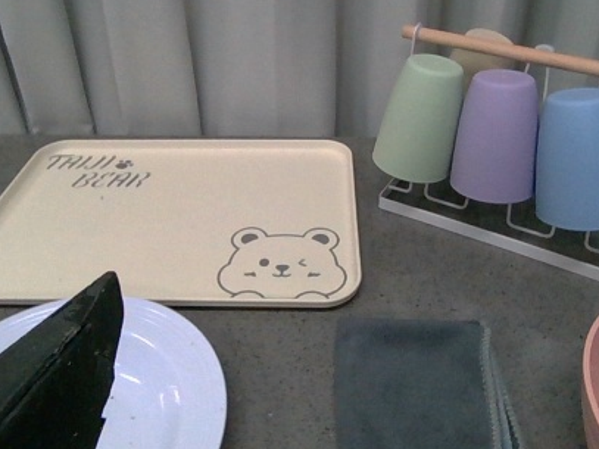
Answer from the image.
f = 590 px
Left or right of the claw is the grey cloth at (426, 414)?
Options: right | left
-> right
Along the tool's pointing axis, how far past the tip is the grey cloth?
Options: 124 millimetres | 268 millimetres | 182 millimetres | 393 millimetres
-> 182 millimetres
